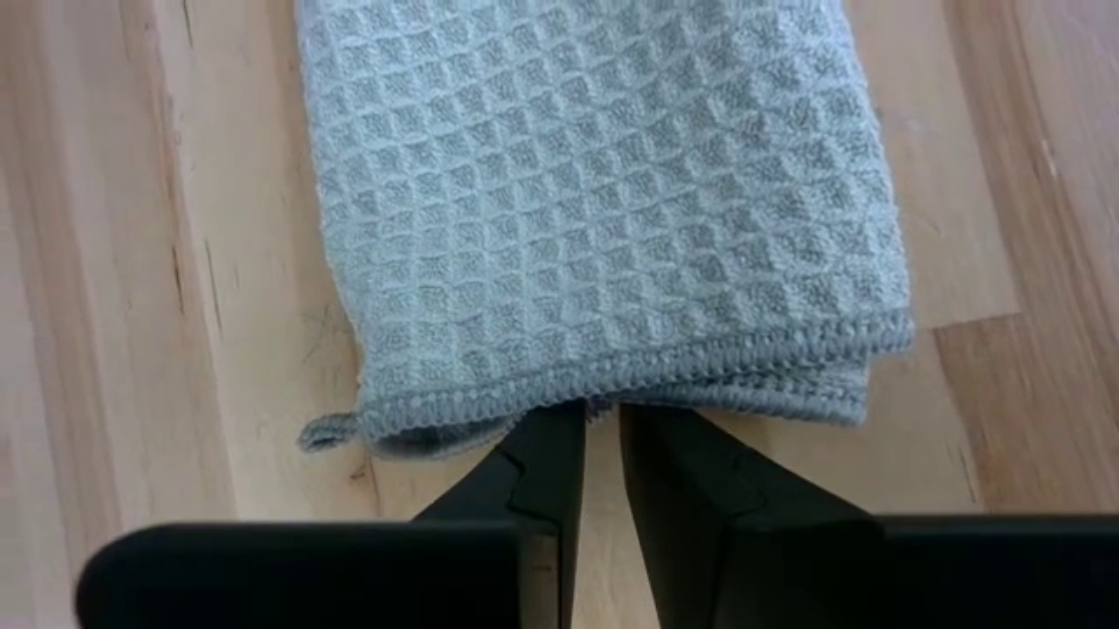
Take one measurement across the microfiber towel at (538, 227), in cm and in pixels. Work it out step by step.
Actual size ≈ 9.6 cm
Edge pixels: (322, 229), (895, 224)
Apparent size = √((895 − 322)² + (229 − 224)²) = 573 px
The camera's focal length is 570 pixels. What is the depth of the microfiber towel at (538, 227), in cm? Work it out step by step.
Depth = focal length × actual size / apparent size = 570 × 9.6 / 573 = 9.5 cm
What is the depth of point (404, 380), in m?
0.093
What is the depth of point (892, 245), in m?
0.081
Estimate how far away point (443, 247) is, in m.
0.099
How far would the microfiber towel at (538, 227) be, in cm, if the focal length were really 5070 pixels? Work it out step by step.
Depth = focal length × actual size / apparent size = 5070 × 9.6 / 573 = 84.9 cm
